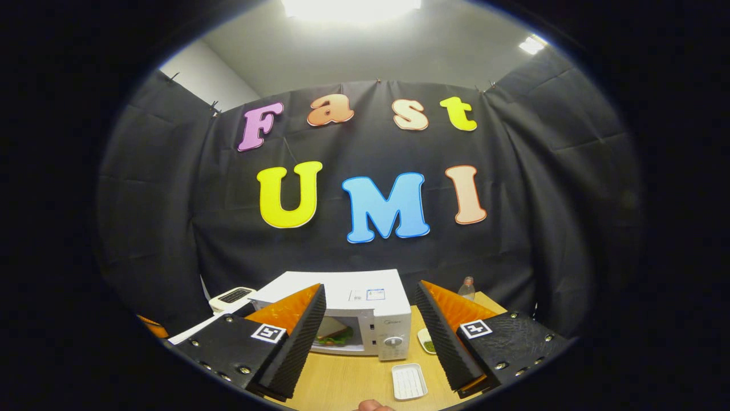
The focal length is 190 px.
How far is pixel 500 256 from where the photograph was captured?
711 millimetres

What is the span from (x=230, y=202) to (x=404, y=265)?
874mm

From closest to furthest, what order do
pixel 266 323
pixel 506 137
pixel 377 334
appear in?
pixel 266 323
pixel 377 334
pixel 506 137

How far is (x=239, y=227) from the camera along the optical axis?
0.688 meters

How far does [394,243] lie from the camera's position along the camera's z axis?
76.3cm

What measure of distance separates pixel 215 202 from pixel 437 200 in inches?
42.11

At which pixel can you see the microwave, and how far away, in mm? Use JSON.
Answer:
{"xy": [365, 297], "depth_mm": 419}

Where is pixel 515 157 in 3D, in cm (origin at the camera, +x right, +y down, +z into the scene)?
(83.8, -33.3, 73.1)

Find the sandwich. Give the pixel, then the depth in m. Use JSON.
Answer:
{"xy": [333, 334], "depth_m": 0.463}

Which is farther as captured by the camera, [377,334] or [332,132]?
[332,132]

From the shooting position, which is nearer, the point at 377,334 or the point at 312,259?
the point at 377,334

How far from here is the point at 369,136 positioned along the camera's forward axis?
785mm

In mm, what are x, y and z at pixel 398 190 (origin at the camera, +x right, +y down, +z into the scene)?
(138, -93, 775)

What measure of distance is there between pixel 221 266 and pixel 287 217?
453 mm

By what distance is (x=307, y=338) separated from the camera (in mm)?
82

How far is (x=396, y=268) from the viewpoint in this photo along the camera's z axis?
2.472ft

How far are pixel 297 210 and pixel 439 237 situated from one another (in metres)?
0.634

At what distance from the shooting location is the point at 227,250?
2.144 ft

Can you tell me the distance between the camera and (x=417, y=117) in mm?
797
